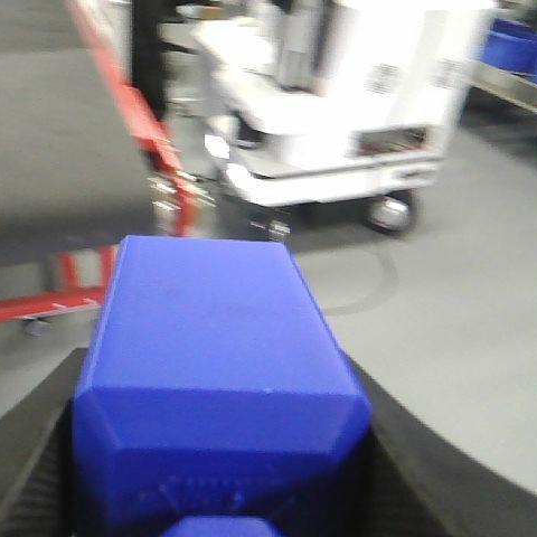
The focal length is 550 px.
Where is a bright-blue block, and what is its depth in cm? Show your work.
Position in the image: (219, 399)
Endpoints: (77, 385), (358, 385)
Span in the image = 358 − 77 = 281 px
Actual span ≈ 4.5 cm
Depth = focal length × actual span / span in the image = 550 × 4.5 / 281 = 8.8 cm
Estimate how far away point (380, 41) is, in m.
1.61
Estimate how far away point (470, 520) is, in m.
0.06
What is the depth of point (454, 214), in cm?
228.4
